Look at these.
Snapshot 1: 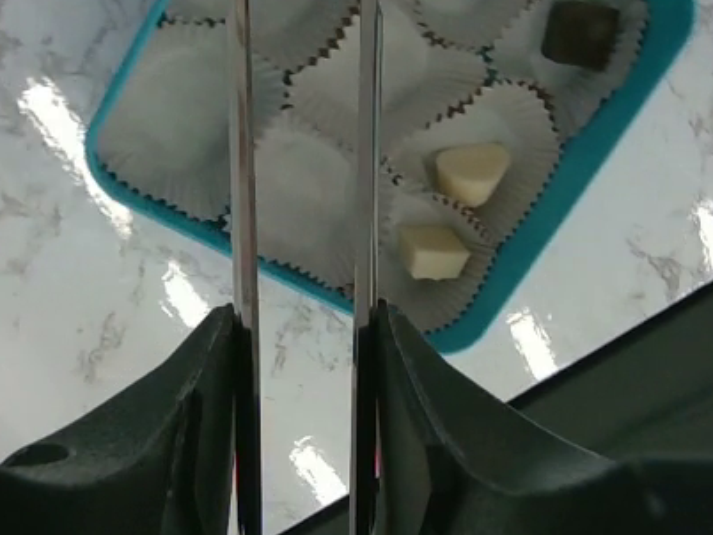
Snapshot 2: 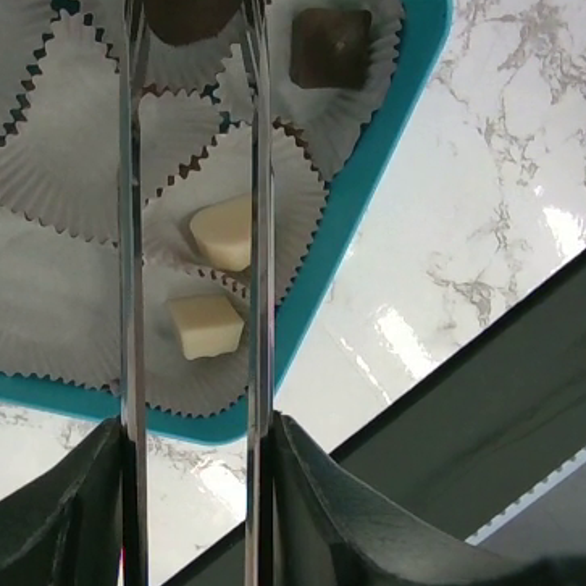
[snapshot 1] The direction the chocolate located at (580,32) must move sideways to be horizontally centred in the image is left.
